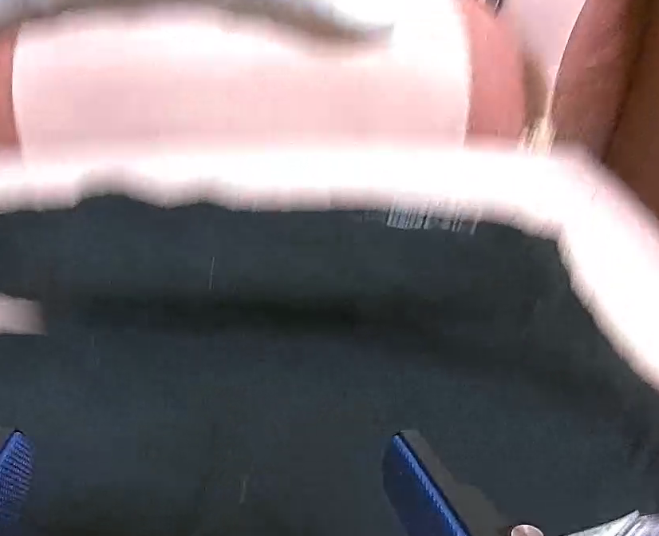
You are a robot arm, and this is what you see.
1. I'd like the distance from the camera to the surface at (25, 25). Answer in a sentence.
The surface at (25, 25) lies at roughly 0.562 metres from the camera.
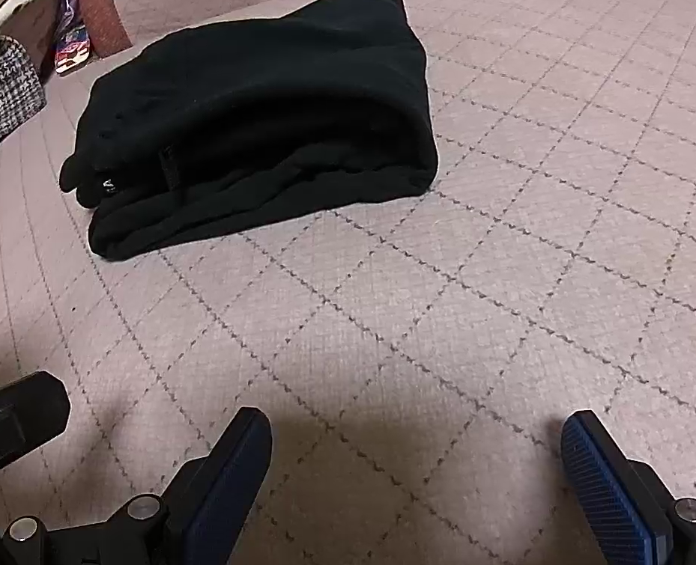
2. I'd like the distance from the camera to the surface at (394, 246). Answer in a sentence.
The surface at (394, 246) lies at roughly 0.184 metres from the camera.
